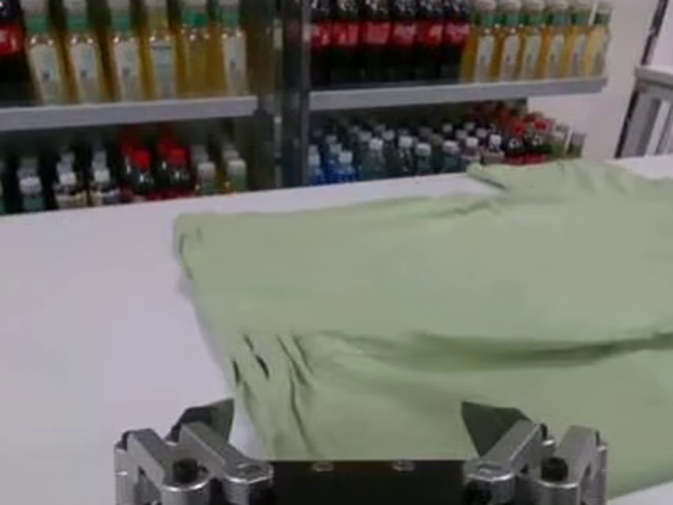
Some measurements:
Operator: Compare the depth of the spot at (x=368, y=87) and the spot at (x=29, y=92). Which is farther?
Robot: The spot at (x=368, y=87).
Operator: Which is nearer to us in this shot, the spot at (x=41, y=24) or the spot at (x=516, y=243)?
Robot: The spot at (x=516, y=243).
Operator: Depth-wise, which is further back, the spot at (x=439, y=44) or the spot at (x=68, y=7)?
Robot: The spot at (x=439, y=44).
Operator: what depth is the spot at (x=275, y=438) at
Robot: 272 mm.
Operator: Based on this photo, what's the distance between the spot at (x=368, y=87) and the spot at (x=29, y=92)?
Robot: 713 mm.
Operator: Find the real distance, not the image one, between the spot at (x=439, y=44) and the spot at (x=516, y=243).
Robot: 999 mm.
